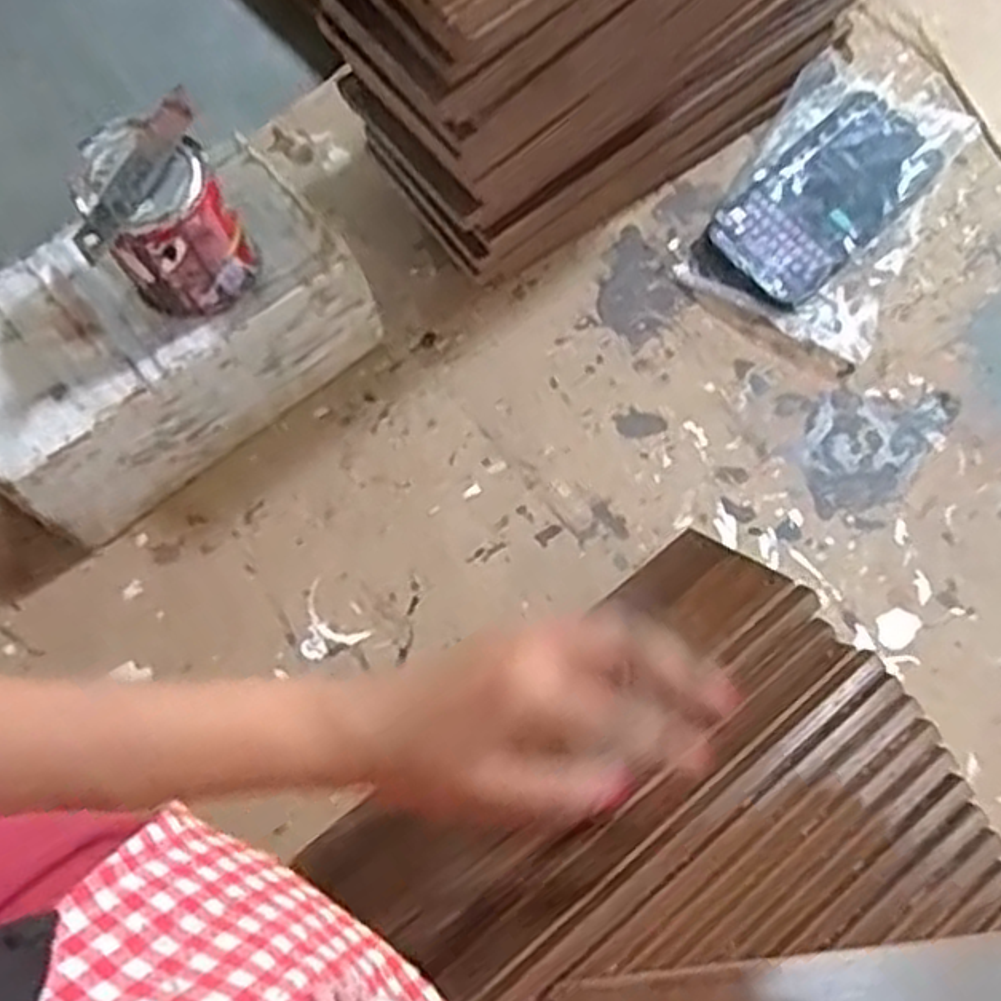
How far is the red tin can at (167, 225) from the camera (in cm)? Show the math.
Edge pixels: (188, 130), (188, 319)
Actual span: about 9.5 cm
Apparent span = 319 - 130 = 189 px
Focal length: about 1020 px
Distance from the camera = focal length * actual span / apparent span = 1020 * 9.5 / 189 = 51.3 cm
